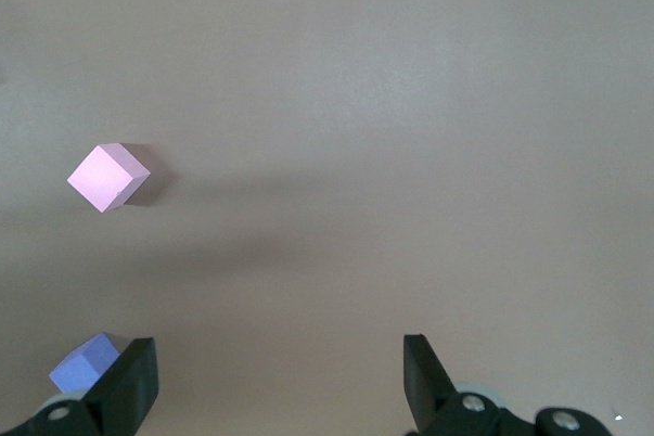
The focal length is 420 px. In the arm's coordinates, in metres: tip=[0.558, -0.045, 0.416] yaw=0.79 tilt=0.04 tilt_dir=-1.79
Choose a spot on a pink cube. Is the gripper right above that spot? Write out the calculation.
Pink cube: pixel (110, 175)
Spot straight below the gripper: (308, 189)
Gap right in the picture ≈ -0.248 m
Gap up in the picture ≈ 0.030 m
Picture right, in the arm's axes = (cos(yaw), sin(yaw)) = (cos(0.79), sin(0.79)) = (0.704, 0.710)
Picture up, in the arm's axes = (-sin(yaw), cos(yaw)) = (-0.710, 0.704)
Move = gap right × picture right + gap up × picture up = -0.248 × (0.704, 0.710) + 0.030 × (-0.710, 0.704) = (-0.196, -0.155) m
Target = tip + move = (0.558, -0.045) + (-0.196, -0.155) = (0.362, -0.200) m
Length of the move = √((-0.196)² + (-0.155)²) = 0.250 m
Lined up (within 0.02 m)? 0.250 ≥ 0.02, so no
